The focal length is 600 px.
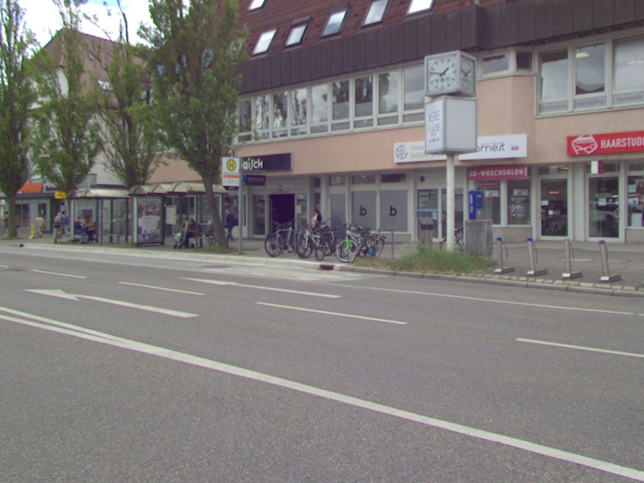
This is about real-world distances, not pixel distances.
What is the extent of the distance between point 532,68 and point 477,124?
24.9ft

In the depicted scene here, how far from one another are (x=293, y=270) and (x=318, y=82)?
39.5 ft

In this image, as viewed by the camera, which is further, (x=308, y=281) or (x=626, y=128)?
(x=626, y=128)

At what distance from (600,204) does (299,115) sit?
15.4 m

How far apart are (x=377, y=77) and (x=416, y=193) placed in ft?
16.0

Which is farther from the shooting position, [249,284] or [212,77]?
[212,77]

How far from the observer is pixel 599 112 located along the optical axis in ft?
64.0

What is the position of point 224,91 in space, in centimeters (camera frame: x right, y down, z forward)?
(-374, -563, 2291)

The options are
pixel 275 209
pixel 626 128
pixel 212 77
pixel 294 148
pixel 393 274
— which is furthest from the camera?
pixel 275 209

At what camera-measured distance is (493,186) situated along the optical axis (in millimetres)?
22211

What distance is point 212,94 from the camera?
74.2 ft

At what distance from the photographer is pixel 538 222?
2179cm

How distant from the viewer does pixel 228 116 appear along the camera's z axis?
23433 mm

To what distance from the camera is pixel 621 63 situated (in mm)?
19200

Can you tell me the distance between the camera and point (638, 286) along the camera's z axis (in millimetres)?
11083

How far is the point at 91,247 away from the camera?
97.5 ft

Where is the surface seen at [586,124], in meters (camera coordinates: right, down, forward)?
(8.81, -3.79, 19.76)

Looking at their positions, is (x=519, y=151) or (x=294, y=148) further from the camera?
(x=294, y=148)

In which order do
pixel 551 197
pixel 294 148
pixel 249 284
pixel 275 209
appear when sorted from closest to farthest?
pixel 249 284 → pixel 551 197 → pixel 294 148 → pixel 275 209

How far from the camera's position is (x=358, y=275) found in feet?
50.6

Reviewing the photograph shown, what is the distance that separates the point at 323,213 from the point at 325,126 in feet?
12.8

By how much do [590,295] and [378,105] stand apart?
14792 mm

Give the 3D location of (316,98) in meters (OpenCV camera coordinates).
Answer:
(-0.26, -6.30, 27.10)
